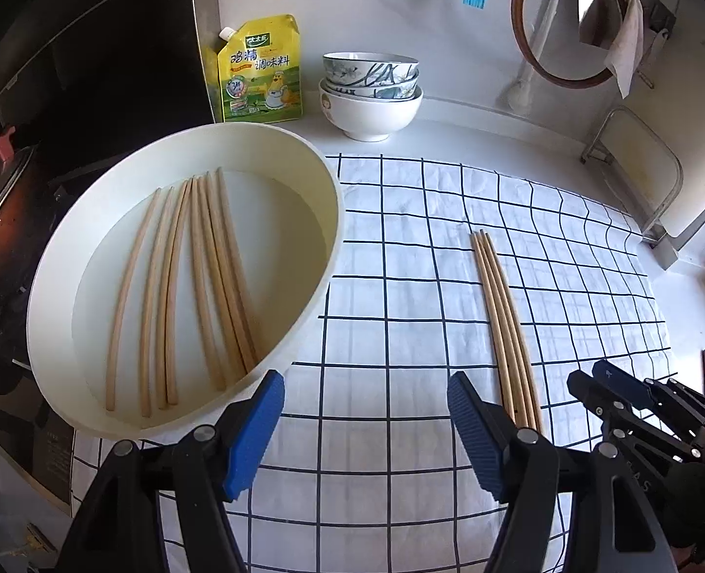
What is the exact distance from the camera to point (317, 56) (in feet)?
1.120

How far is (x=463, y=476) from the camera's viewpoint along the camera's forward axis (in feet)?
0.552

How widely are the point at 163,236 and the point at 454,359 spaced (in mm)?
279

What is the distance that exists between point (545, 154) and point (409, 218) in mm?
360

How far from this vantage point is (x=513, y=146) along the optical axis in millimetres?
413

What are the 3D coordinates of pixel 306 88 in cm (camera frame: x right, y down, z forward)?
(-7.4, -30.3, 38.2)

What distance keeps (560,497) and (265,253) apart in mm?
319

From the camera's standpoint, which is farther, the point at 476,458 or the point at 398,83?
the point at 398,83

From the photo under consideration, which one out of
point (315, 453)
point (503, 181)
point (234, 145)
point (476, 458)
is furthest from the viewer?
point (503, 181)

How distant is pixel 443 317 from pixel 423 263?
0.180 feet

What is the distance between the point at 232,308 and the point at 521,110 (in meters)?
0.508

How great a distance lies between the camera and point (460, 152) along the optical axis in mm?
380

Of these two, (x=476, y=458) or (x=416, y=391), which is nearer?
(x=476, y=458)

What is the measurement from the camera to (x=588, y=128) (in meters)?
0.379

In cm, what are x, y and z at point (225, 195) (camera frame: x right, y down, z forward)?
(-12.5, -9.0, 26.4)

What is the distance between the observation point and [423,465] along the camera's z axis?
0.174 m

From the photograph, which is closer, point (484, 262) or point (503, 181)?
point (484, 262)

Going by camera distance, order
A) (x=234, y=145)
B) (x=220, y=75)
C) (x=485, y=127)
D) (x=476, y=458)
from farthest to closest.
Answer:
(x=485, y=127) → (x=220, y=75) → (x=234, y=145) → (x=476, y=458)

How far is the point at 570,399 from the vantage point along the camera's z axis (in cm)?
19.7

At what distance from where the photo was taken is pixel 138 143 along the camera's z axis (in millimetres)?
354

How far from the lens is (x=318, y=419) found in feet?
0.624

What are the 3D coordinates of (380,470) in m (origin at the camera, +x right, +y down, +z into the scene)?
(0.018, 0.123, 0.172)

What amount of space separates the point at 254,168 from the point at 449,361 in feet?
0.849
